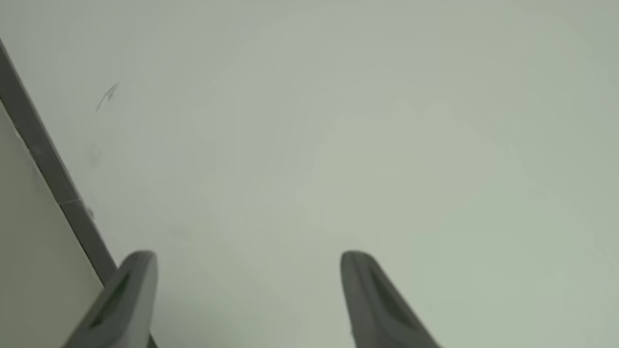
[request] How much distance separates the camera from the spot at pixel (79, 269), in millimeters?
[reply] Close to 845 millimeters.
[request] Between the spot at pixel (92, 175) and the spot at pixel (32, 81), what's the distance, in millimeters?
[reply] Around 183 millimeters, point to point.
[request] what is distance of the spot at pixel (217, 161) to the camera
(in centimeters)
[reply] That's 78.3 centimeters.
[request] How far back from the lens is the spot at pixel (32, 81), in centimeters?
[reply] Looks like 71.6 centimeters.
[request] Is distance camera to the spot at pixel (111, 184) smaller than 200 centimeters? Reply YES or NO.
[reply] YES.
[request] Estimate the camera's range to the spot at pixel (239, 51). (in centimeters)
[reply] The spot at pixel (239, 51) sits about 70.3 centimeters away.
